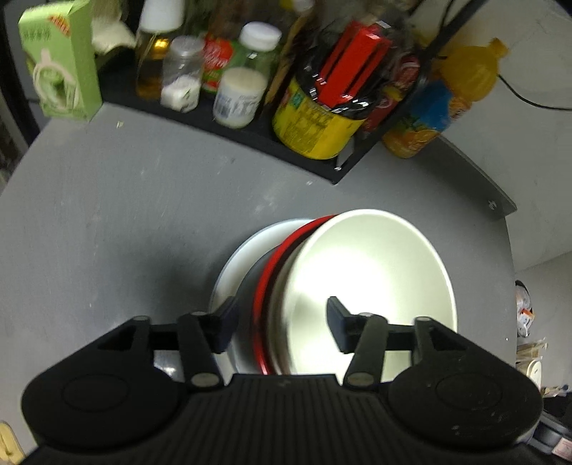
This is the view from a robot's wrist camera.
Let me know the depth of the black rack located at 250,132. -> Maybe 11 inches.
Check: the red-rimmed bowl located at 265,286 nearer than 10 inches to camera? -> yes
Which one's nearer, the spot at pixel 259,137 or the spot at pixel 131,278? -> Looks like the spot at pixel 131,278.
Range to the orange juice bottle located at 447,104? -> 11 inches, roughly.
Which one is more distant from the lens: the metal-rimmed bowl located at 281,308 or the white plate located at 247,250? -> That's the white plate.
I'd like to know the distance between the grey tabletop located at 125,215 and the white plate located at 247,250. -> Around 5 inches, point to point.
Depth reading at the grey tabletop located at 125,215? -> Estimated at 9 inches.
